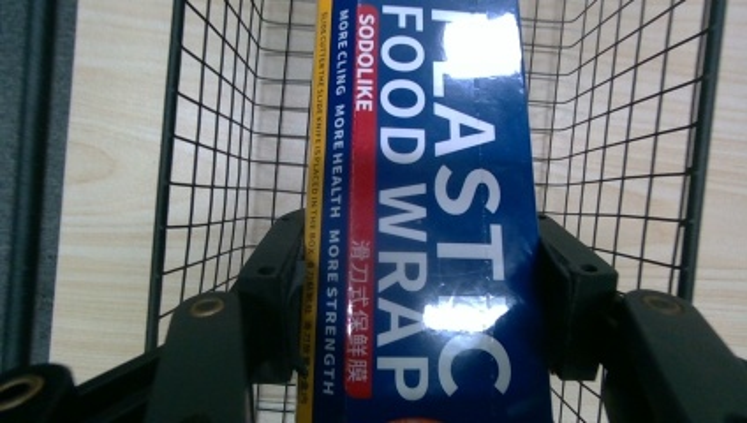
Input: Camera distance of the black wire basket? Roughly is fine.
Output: approx. 0.18 metres
